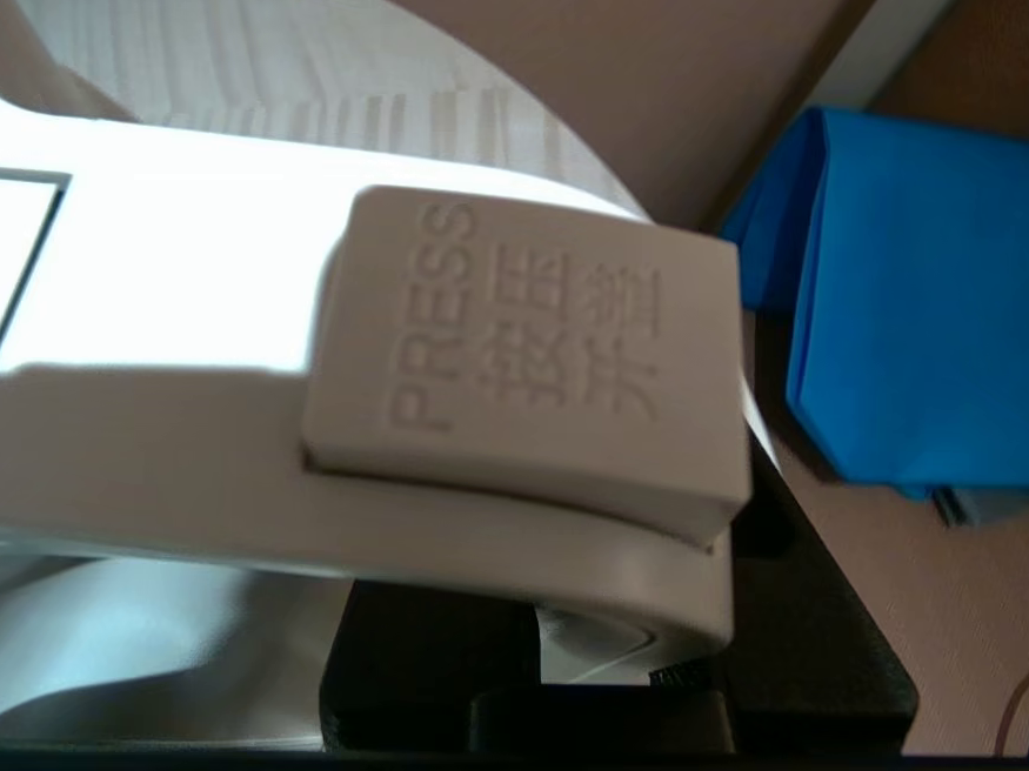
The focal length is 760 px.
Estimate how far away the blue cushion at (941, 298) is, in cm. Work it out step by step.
Real size: about 24.3 cm
Edge pixels: (912, 486), (967, 131)
Apparent size = sqrt((967 - 912)^2 + (486 - 131)^2) = 359 px
Depth = focal length * real size / apparent size = 760 * 24.3 / 359 = 51.4 cm
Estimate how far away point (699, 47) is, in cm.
51.3
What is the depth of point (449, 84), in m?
0.289
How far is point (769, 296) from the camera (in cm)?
59.8
